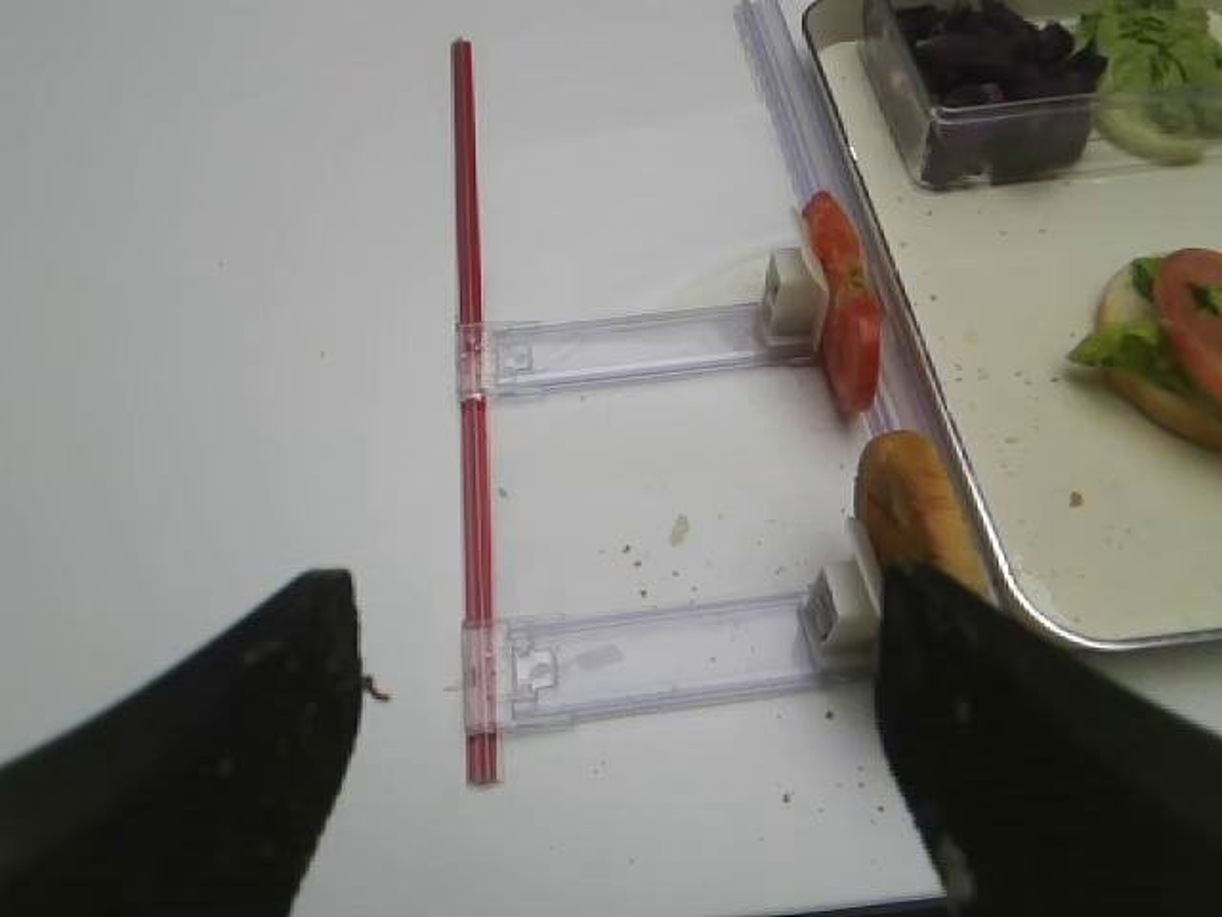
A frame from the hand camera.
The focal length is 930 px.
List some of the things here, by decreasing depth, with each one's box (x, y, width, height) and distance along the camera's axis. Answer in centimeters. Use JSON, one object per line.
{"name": "green lettuce", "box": [1075, 0, 147, 162], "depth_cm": 47.6}
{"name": "purple leafy vegetable", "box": [895, 0, 212, 187], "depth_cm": 47.0}
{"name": "clear plastic container", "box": [859, 0, 363, 189], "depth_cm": 43.7}
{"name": "green lettuce", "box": [1130, 256, 33, 48], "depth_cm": 39.0}
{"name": "tomato slice", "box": [802, 191, 61, 105], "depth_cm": 36.7}
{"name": "green lettuce", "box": [1067, 317, 128, 78], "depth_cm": 36.4}
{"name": "white tray", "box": [815, 0, 407, 650], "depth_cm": 35.4}
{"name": "tomato slice", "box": [823, 288, 59, 128], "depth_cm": 35.0}
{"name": "clear plastic rail", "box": [456, 0, 480, 736], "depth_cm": 33.2}
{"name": "red rod", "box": [451, 40, 47, 743], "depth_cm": 31.8}

